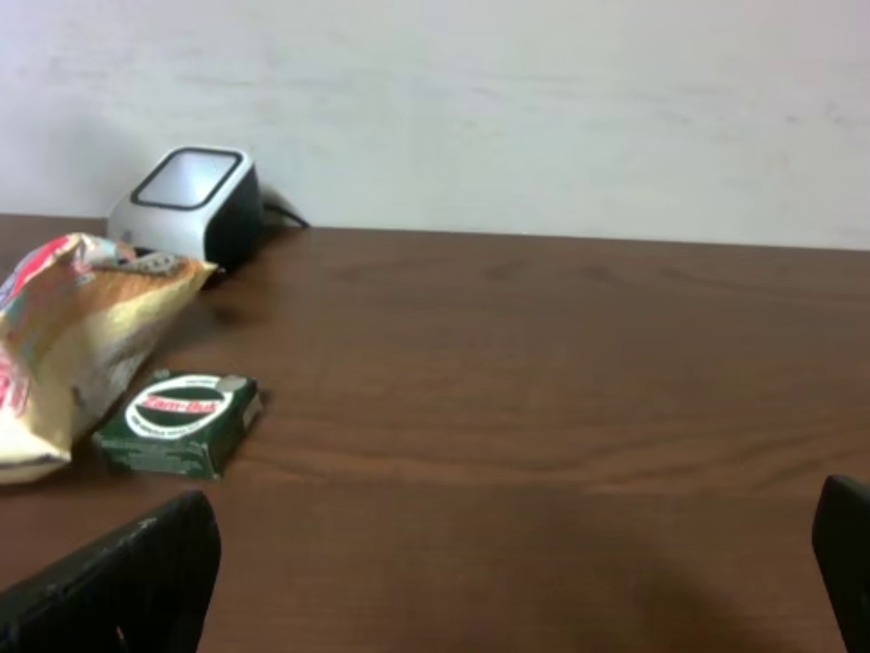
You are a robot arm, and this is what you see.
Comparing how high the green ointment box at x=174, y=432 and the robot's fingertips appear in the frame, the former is higher.
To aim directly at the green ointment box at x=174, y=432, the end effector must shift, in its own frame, down.
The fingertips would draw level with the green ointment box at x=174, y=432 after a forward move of 7.4 inches.
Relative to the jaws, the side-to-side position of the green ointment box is 6.9 inches to the left.
